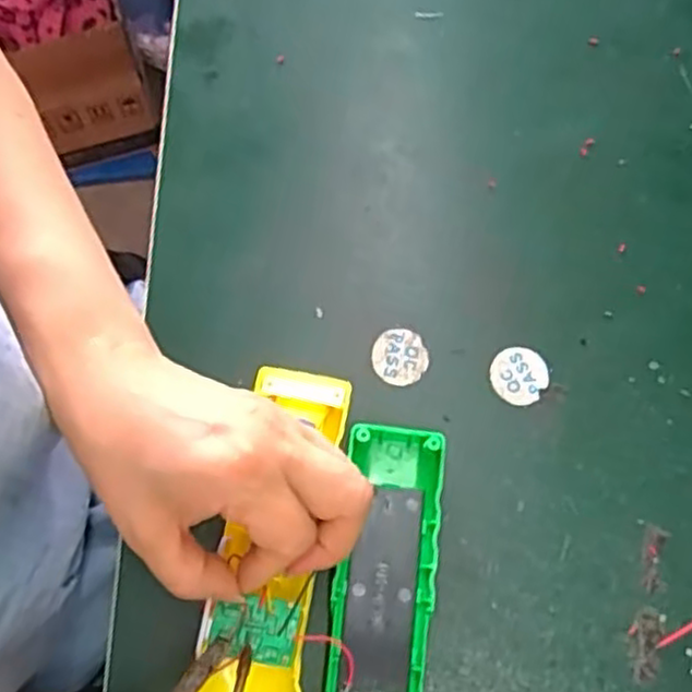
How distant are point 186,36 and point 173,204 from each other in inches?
3.67

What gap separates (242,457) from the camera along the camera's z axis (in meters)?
0.261

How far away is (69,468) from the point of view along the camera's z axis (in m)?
0.336

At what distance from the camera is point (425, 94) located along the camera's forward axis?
1.345 feet

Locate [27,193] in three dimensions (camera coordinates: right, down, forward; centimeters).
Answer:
(-12.4, -5.7, 31.1)

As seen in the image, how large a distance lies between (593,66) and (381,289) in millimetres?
166

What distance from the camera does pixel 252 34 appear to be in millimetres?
416

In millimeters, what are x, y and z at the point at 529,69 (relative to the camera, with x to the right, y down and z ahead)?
(94, -139, 414)

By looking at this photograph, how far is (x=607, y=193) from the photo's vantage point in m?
0.398

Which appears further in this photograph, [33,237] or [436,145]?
[436,145]

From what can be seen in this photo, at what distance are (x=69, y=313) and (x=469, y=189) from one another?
8.12 inches

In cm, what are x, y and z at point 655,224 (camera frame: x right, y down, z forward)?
(15.3, -5.8, 39.3)

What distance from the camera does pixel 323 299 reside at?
0.376 meters

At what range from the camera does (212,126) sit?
39.3cm

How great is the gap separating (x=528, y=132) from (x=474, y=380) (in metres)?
0.132

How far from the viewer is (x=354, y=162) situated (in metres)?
0.399

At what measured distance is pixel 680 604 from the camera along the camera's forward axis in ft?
1.117

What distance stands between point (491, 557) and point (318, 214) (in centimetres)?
18.4

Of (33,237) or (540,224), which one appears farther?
(540,224)

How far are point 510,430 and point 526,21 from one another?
0.217 m
